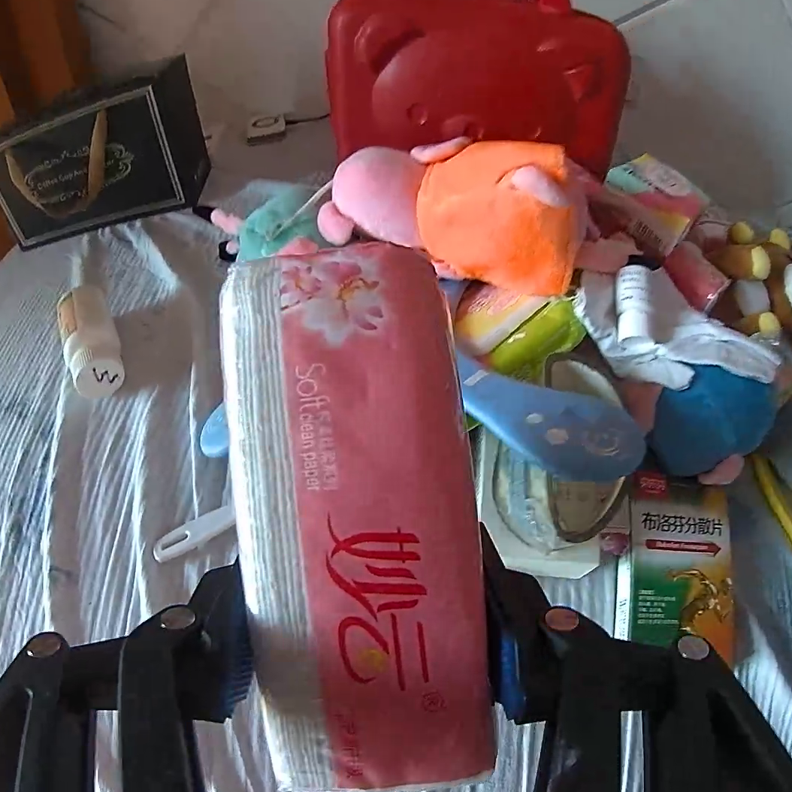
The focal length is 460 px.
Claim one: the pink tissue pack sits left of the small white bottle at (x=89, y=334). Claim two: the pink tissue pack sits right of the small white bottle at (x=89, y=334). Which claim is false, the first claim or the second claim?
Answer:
the first claim
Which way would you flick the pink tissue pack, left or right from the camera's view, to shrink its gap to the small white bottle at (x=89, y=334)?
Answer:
left
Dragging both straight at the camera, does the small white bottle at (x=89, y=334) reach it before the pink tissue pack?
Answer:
no
